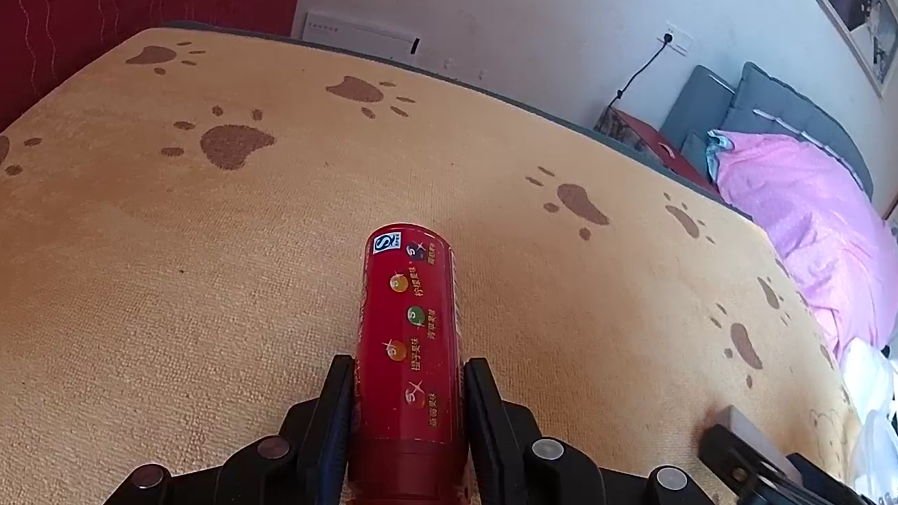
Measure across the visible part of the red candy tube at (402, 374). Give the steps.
Actual size ~ 2.8 cm
Edges: (355, 372), (461, 377)
Apparent size = sqrt((461 - 355)**2 + (377 - 372)**2) = 106 px
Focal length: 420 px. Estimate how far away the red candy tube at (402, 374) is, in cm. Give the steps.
Distance = focal length * actual size / apparent size = 420 * 2.8 / 106 = 11.1 cm
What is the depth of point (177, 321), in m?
0.132
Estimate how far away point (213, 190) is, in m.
0.180
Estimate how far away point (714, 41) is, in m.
1.244
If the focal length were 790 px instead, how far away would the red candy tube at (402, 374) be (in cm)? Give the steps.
Distance = focal length * actual size / apparent size = 790 * 2.8 / 106 = 20.9 cm
